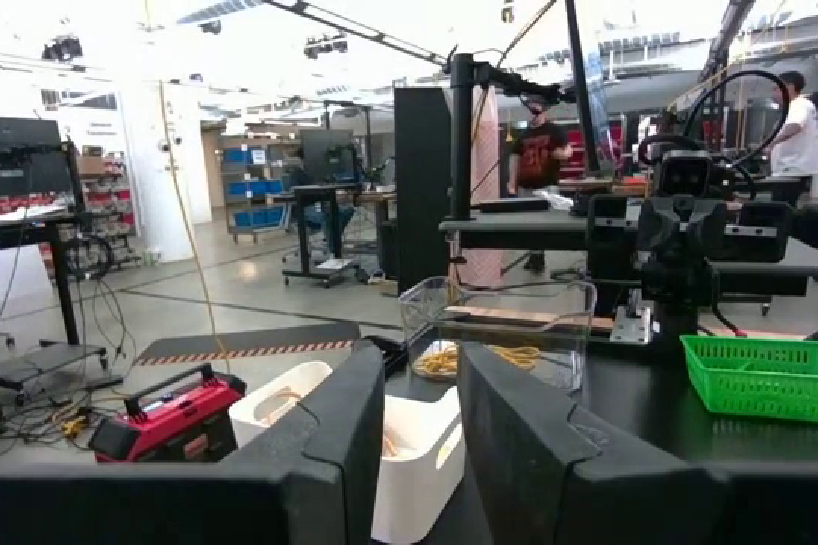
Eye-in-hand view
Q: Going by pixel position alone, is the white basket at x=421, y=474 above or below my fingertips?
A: below
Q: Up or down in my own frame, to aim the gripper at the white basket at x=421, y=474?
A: down
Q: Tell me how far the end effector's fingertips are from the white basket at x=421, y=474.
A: around 28.4 cm
